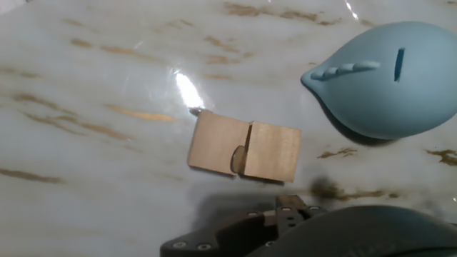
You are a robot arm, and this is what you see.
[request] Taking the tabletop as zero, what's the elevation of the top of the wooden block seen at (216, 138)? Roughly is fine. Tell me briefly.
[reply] Its top is 49 mm up.
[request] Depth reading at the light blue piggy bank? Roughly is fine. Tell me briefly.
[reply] I'd say 258 mm.
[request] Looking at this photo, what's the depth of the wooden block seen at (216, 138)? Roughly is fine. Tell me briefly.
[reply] Estimated at 290 mm.
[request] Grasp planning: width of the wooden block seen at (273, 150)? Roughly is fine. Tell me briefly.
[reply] My estimate is 47 mm.
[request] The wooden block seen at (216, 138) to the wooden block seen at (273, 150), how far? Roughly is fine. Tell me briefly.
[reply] That's roughly 53 mm.
